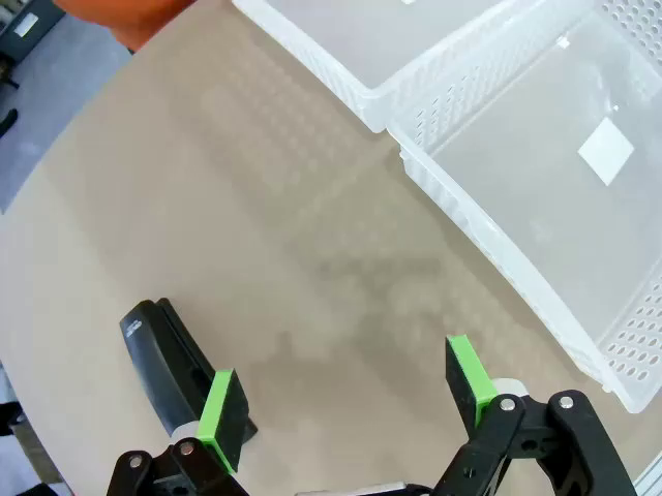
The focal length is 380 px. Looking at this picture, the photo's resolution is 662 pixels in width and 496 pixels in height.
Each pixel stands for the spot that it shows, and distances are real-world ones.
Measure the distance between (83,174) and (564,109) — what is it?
41.1cm

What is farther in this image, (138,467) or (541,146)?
(541,146)

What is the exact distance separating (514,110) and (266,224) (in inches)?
8.46

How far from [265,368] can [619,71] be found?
0.412 m

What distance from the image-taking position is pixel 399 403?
0.236 m

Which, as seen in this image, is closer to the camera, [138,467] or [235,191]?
[138,467]

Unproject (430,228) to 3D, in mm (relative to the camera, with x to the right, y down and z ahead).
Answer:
(73, -19, 249)

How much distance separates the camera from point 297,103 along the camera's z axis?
26.8cm

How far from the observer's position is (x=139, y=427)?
0.769 ft

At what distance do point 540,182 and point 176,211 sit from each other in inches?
10.77

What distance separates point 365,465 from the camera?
0.753ft

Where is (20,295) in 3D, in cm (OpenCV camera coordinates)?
(-26.7, 3.4, 25.2)

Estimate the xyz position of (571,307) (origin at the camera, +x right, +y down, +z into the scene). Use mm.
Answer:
(178, 37, 227)

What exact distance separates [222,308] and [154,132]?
6.06 inches

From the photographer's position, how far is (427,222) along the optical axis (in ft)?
0.821

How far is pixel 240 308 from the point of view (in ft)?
0.817

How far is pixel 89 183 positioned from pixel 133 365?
0.156 m

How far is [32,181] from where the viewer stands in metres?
0.271

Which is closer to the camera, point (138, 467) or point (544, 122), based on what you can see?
point (138, 467)

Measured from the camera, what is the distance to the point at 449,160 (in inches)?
10.17

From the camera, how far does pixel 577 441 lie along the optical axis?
71mm
